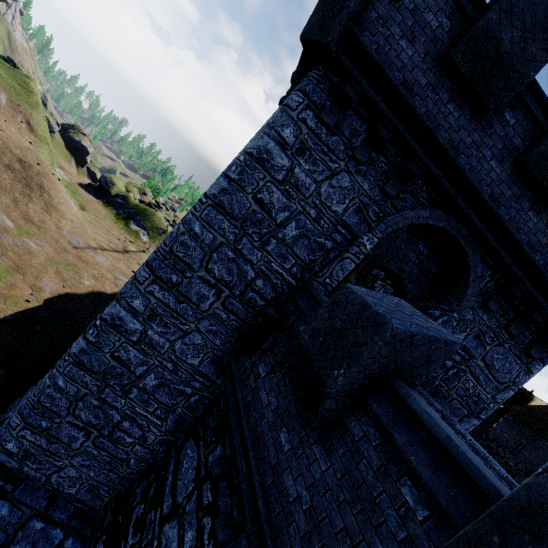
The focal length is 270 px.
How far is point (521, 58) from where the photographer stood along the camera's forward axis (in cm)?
478

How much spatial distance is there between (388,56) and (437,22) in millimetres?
1050

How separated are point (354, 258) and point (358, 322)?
264cm

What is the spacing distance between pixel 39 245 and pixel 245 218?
18615 millimetres

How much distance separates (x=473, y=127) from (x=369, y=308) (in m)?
4.62

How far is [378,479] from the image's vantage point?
9.96 feet

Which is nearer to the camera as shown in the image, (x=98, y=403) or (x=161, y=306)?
(x=161, y=306)

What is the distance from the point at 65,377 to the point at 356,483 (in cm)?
675

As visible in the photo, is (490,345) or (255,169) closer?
(255,169)

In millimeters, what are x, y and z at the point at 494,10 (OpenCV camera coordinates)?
(3684, -4399, 4578)

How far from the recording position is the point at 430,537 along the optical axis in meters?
2.49

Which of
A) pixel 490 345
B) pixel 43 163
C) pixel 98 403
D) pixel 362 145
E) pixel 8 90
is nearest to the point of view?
pixel 362 145

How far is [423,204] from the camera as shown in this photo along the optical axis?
20.5ft

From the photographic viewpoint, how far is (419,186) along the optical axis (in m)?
6.14

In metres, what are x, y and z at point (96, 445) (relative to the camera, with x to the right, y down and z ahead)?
(-4.51, 4.36, 6.96)

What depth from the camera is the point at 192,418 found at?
7012 millimetres

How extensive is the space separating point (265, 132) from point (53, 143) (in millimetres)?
53343

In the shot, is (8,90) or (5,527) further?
(8,90)

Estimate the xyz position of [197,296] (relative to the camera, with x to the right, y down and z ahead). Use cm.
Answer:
(-176, 52, 630)

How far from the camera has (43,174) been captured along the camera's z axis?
21.8m

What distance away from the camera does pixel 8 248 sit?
50.7ft

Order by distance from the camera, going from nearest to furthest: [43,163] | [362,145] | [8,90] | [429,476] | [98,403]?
1. [429,476]
2. [362,145]
3. [98,403]
4. [43,163]
5. [8,90]

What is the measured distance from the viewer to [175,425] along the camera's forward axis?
23.0ft
